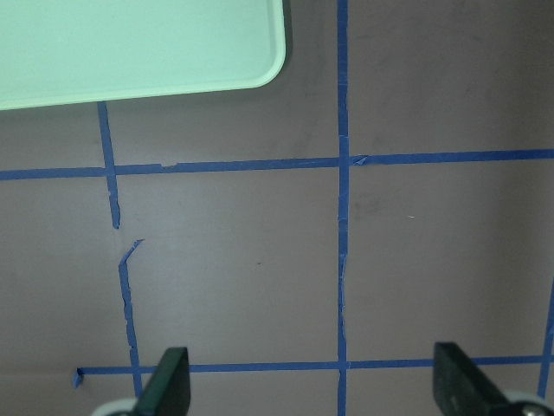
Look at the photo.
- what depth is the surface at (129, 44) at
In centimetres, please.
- Its depth is about 38.9 cm.
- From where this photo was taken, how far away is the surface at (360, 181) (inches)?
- About 16.7 in from the camera.
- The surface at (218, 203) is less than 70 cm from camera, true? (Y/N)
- Y
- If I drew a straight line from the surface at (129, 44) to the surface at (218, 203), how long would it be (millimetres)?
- It's about 178 mm.
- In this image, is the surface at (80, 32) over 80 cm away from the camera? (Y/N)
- N
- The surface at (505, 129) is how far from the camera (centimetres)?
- It's roughly 40.9 cm from the lens.
